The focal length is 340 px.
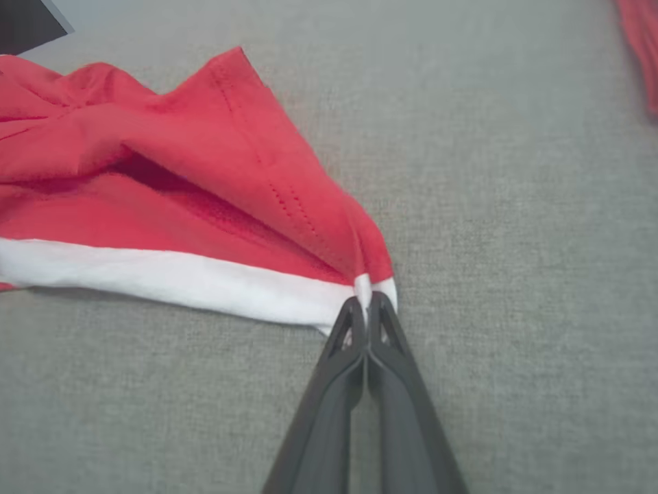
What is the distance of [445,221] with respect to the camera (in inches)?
4.28

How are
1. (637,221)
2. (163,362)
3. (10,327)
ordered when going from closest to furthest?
(637,221) < (163,362) < (10,327)

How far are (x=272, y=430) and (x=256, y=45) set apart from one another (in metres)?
0.21

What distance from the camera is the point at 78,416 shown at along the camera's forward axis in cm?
12.5

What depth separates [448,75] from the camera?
143 mm

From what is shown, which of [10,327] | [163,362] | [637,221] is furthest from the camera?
[10,327]

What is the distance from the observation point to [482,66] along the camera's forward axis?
0.14m

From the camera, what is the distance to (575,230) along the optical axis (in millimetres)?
94

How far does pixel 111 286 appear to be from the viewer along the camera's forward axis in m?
0.14

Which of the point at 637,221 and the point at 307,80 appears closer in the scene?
the point at 637,221

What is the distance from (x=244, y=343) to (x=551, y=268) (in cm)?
9.8

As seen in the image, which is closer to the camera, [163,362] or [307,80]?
[163,362]

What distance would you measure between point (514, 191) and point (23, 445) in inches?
7.95

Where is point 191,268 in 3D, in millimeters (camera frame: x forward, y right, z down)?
(133, -52, 8)

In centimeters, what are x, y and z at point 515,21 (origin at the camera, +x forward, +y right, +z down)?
(15.2, 8.5, -10.3)

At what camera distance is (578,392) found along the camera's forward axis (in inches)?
2.99

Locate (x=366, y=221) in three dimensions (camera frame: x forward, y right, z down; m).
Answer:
(0.113, 0.012, -0.008)

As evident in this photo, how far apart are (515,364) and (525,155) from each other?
71 millimetres

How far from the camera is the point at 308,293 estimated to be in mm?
113

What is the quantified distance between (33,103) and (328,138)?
18.0cm

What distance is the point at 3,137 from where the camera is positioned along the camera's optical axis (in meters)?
0.19

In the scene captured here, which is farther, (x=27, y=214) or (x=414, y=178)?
(x=27, y=214)
